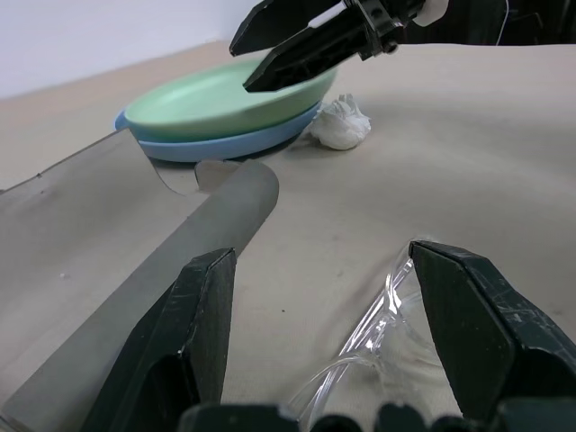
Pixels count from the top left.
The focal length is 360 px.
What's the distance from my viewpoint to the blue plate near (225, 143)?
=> approximately 25.4 centimetres
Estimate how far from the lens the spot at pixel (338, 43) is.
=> approximately 18.6 centimetres
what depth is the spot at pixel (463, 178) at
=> approximately 21.7 centimetres
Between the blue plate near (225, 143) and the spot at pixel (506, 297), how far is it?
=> approximately 21.7 centimetres
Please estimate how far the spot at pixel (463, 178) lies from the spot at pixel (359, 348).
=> approximately 14.0 centimetres
